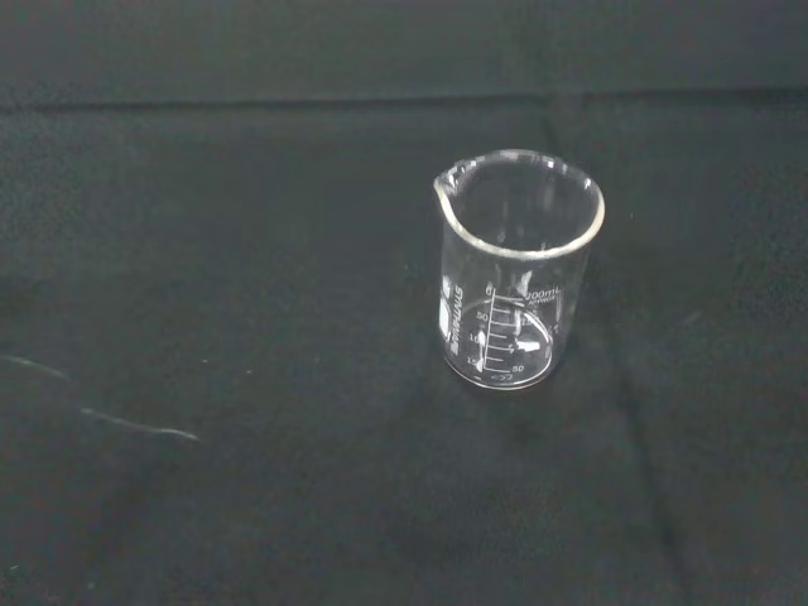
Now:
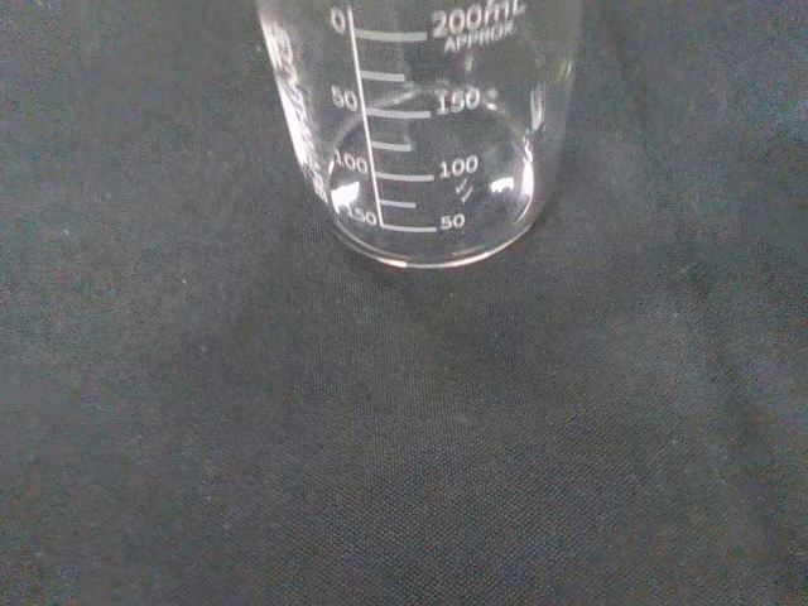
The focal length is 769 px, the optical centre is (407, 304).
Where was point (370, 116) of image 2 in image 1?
[491, 323]
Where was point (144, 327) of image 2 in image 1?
[364, 408]
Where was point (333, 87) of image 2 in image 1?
[478, 311]
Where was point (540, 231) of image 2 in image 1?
[556, 375]
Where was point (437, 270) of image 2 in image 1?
[506, 390]
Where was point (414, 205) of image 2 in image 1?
[502, 360]
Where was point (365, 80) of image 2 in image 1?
[493, 311]
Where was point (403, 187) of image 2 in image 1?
[499, 352]
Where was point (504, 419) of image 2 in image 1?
[539, 463]
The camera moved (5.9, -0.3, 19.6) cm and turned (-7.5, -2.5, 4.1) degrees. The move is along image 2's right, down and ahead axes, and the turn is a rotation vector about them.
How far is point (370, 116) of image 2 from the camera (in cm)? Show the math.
Match in image 1: (491, 323)
Lens distortion: small
Without the rotation = (491, 323) rotated by (7.5, 2.5, -4.1) degrees = (523, 215)
Shift in x = 523 - 370 = 153 px
Pixels from centre = 523 - 407 = 116 px
Depth = (focal length * move right - pixels from centre * move ahead) / shift = (769 * 5.9 - 116 * 19.6) / 153 = (4537.1 - 2273.6) / 153 = 2263.5 / 153 = 14.8 cm
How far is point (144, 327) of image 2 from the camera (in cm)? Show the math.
Match in image 1: (364, 408)
Lens distortion: small
Without the rotation = (364, 408) rotated by (7.5, 2.5, -4.1) degrees = (402, 308)
Shift in x = 402 - 144 = 258 px
Pixels from centre = 402 - 407 = -5 px
Depth = (focal length * move right - pixels from centre * move ahead) / shift = (769 * 5.9 - (-5) * 19.6) / 258 = (4537.1 - (-98)) / 258 = 4635.1 / 258 = 18.0 cm
